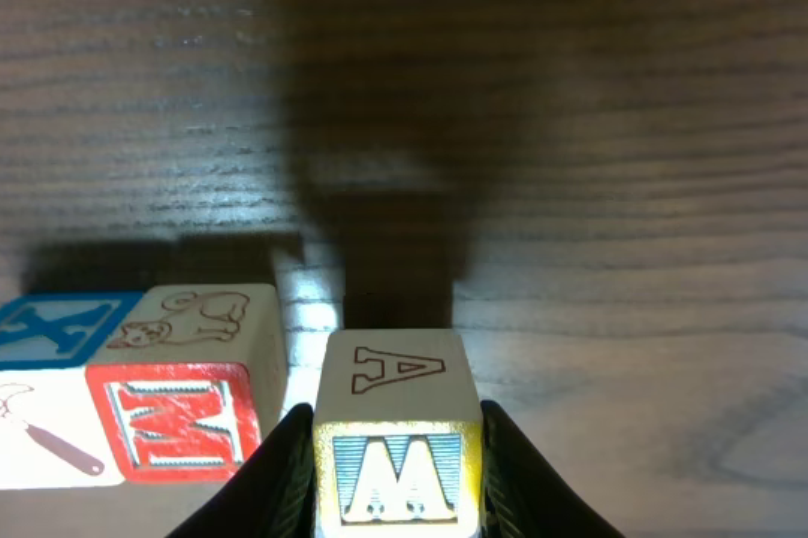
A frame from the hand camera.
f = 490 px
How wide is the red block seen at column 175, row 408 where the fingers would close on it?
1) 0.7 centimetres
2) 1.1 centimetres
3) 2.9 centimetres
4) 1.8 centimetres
3
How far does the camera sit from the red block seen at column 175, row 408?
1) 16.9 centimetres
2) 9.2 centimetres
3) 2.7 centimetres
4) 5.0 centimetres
2
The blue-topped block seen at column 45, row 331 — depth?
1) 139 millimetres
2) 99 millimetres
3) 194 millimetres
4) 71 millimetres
2
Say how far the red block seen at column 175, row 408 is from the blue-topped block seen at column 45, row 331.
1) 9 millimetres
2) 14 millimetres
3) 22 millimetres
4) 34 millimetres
4
